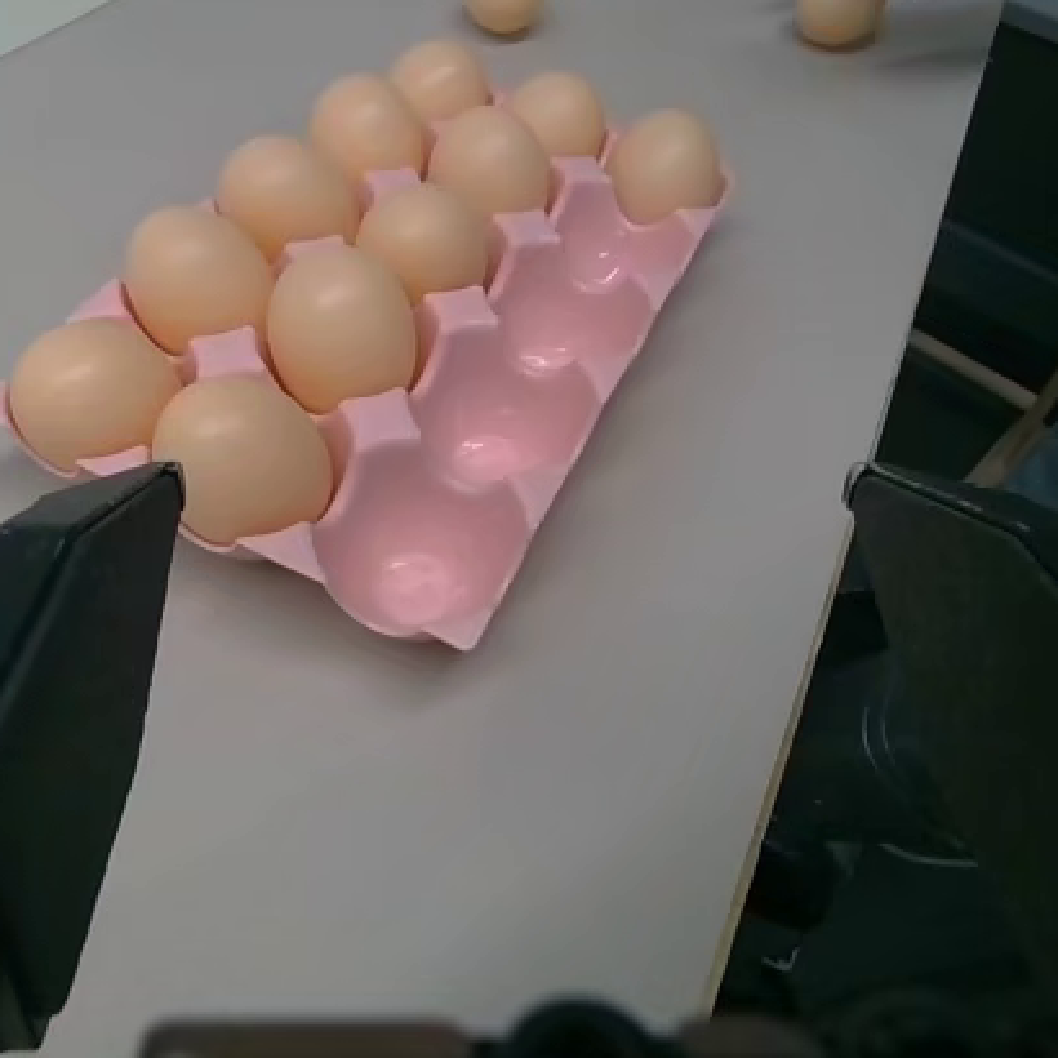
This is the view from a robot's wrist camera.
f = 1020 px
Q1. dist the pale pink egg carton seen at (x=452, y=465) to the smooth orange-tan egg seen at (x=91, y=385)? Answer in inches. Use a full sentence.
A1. The direct distance between the pale pink egg carton seen at (x=452, y=465) and the smooth orange-tan egg seen at (x=91, y=385) works out to 3.7 in.

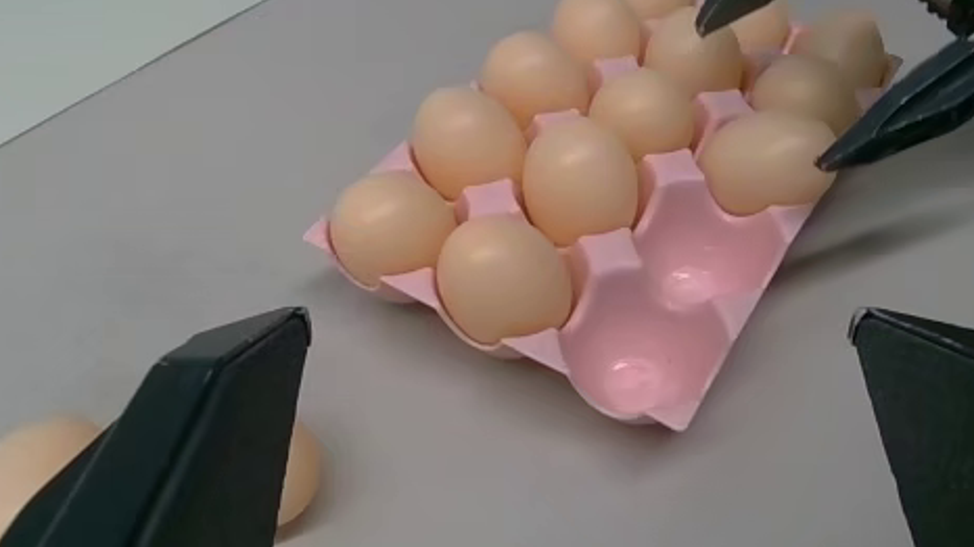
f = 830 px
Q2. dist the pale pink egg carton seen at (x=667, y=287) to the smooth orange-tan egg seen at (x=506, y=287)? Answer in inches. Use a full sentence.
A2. The direct distance between the pale pink egg carton seen at (x=667, y=287) and the smooth orange-tan egg seen at (x=506, y=287) works out to 2.7 in.

